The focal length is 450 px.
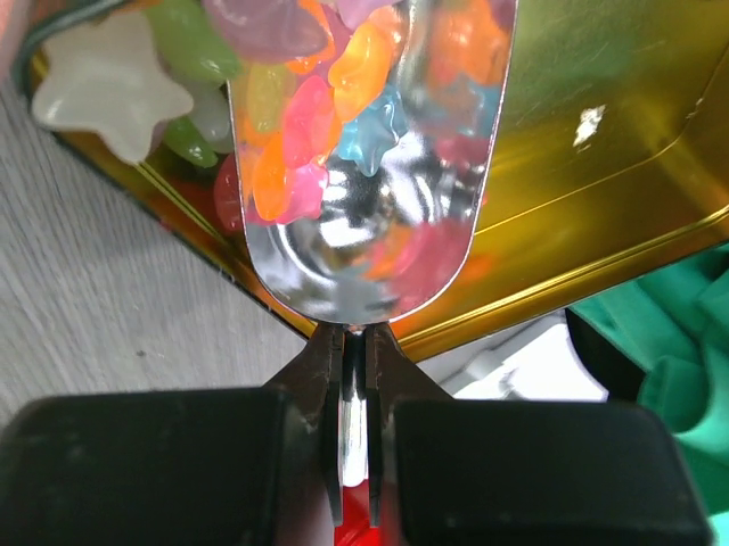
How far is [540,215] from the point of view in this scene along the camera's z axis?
0.206 meters

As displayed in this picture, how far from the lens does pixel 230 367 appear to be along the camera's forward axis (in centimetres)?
20.5

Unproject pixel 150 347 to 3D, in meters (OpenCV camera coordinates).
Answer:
(-0.080, 0.028, 0.165)

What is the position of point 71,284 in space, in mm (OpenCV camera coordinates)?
(-87, 4, 130)

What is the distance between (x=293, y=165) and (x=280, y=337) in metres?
0.135

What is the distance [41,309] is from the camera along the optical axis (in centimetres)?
12.9

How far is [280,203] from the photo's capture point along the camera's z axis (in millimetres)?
101

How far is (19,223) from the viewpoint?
112 mm

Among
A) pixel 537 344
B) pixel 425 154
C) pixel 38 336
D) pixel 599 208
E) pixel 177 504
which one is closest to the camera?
pixel 177 504

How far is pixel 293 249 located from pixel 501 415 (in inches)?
3.09

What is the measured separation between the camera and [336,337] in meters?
0.104

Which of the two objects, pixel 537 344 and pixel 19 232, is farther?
pixel 537 344

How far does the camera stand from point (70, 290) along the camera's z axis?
131 mm

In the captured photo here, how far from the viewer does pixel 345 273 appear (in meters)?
0.107

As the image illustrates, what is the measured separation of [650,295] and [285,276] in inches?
9.00

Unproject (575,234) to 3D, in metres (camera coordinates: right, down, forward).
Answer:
(0.094, -0.017, 0.198)

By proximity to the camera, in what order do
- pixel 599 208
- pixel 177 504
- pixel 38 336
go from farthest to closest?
pixel 599 208
pixel 38 336
pixel 177 504

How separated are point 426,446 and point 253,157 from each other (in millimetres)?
78

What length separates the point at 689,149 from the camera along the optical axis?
184 millimetres

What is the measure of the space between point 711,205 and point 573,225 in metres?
0.055

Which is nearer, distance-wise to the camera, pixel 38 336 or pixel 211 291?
pixel 38 336

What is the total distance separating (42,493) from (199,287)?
0.466 ft

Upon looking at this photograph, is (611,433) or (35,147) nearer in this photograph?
(611,433)
